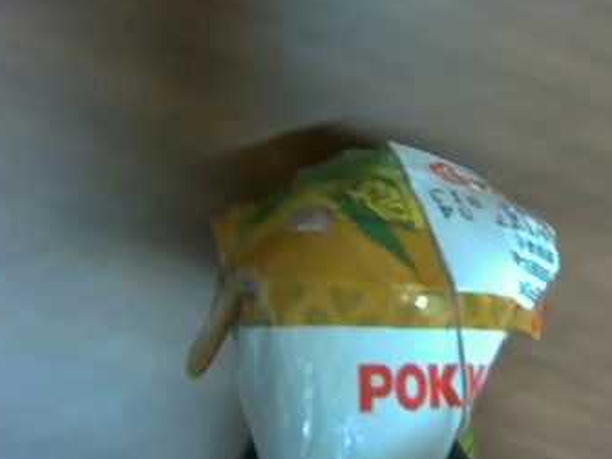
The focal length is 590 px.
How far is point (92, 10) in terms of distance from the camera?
9.3 centimetres

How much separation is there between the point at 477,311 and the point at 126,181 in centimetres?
6.5

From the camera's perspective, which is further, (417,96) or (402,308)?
(417,96)

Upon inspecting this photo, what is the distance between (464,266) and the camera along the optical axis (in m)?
0.07

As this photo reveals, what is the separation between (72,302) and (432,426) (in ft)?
0.24

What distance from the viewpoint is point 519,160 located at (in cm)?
11.2

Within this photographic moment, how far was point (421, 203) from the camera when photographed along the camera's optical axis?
0.07m

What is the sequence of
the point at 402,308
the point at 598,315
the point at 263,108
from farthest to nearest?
the point at 598,315, the point at 263,108, the point at 402,308

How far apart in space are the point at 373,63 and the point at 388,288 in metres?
0.05

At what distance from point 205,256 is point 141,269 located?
0.01 m

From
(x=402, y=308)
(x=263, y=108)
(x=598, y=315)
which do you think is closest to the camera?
(x=402, y=308)

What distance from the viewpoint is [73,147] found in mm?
101

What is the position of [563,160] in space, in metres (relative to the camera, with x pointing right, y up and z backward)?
(0.051, 0.014, -0.114)

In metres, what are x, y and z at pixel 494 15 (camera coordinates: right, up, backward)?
(0.033, 0.038, -0.101)

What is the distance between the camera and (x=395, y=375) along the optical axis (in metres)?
0.06

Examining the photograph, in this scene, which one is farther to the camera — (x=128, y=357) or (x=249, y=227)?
(x=128, y=357)

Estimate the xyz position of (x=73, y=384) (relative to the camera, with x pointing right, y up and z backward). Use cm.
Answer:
(-4.4, -2.9, -11.8)

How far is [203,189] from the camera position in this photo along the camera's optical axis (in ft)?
0.35

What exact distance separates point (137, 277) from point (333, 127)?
0.04 m

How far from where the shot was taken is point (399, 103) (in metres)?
0.10

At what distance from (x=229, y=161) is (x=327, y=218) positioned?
0.04m

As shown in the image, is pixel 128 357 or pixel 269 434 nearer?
pixel 269 434

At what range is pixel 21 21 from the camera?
0.303ft
